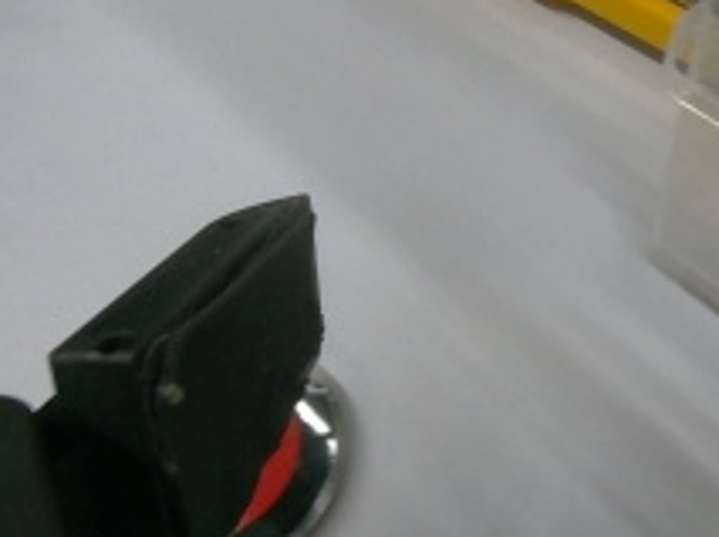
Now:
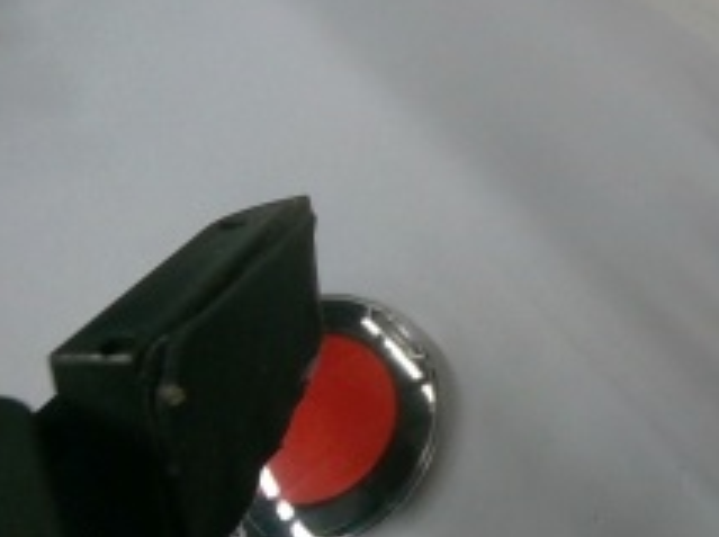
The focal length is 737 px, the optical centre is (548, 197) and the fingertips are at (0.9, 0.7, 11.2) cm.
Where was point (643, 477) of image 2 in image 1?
[540, 492]
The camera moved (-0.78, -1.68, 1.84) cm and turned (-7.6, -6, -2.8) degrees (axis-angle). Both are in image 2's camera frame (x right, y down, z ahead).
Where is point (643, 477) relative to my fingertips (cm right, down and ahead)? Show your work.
Same point in image 1: (540, 492)
Lens distortion: small
Corrected for the turn = (540, 492) rotated by (7.6, 6, 2.8) degrees = (605, 386)
Disparity in y = 386 - 477 = -91 px
Pixels from centre = 386 - 197 = 189 px
Depth = (focal length · move down - pixels from centre · move ahead) / disparity = (737 · (-1.68) - 189 · 1.84) / (-91) = (-1238.16 - 347.76) / (-91) = -1585.92 / (-91) = 17.4 cm
Right of the camera = (x - centre x) · depth / focal length = (643 - 548) · 17.4 / 737 = 2.2 cm
Down from the camera = (y - centre y) · depth / focal length = (477 - 197) · 17.4 / 737 = 6.6 cm
Offset = (right, down, depth) - fingertips = (2.2, 6.6, 17.4) - (0.9, 0.7, 11.2) = (1.3, 5.9, 6.2) cm
Between the fingers? no
